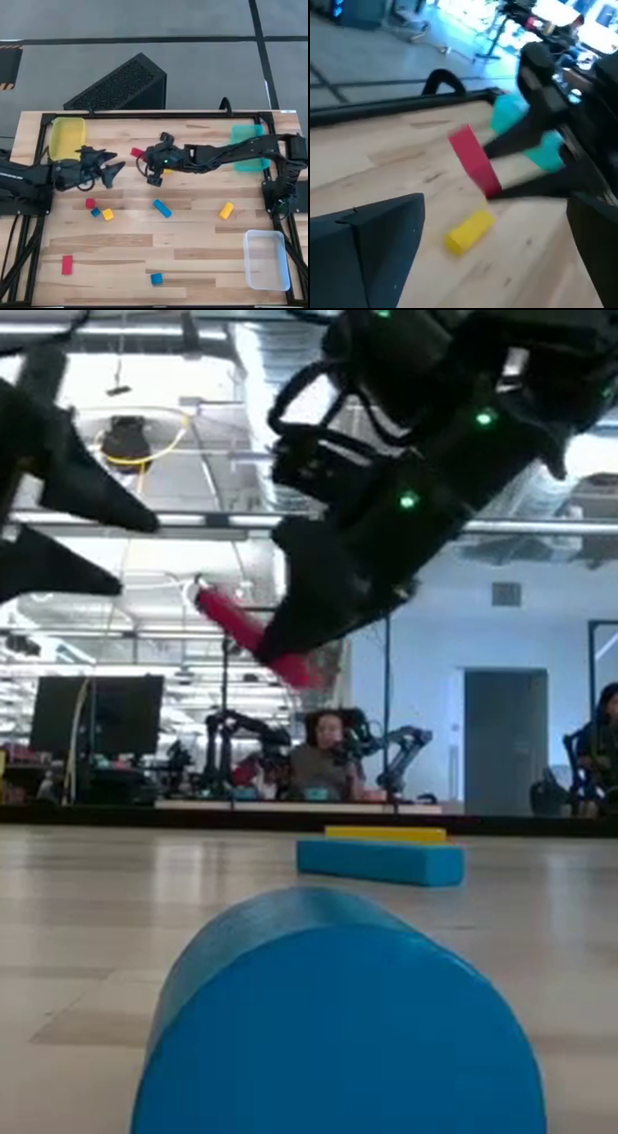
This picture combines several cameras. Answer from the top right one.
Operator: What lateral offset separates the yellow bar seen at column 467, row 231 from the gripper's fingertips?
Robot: 0.5 inches left
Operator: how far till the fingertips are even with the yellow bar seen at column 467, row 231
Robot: 6.9 inches
